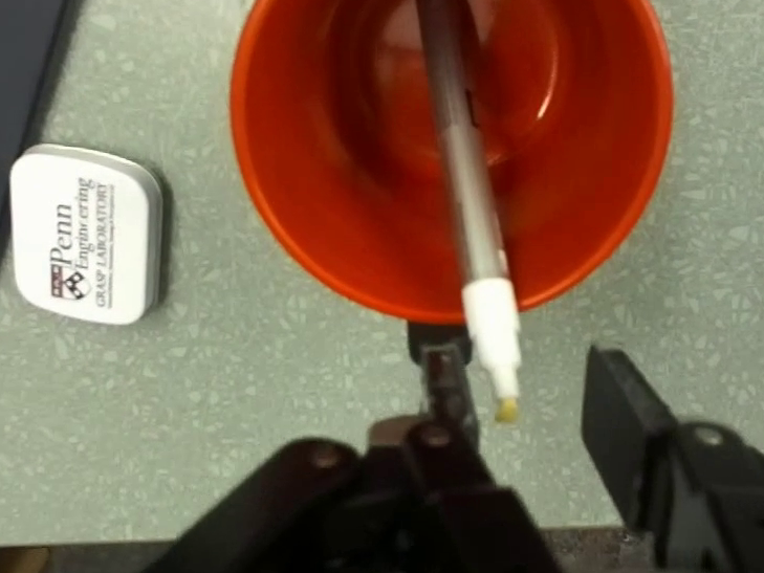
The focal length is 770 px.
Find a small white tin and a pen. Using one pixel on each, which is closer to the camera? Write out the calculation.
Small white tin: pixel (86, 234), depth ≈ 25.9 cm
Pen: pixel (466, 177), depth ≈ 17.3 cm
Compare the depths: 17.3 < 25.9
Closer to the camera: pen
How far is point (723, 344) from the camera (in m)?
0.261
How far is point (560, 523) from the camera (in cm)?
30.5
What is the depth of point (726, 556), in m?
0.092
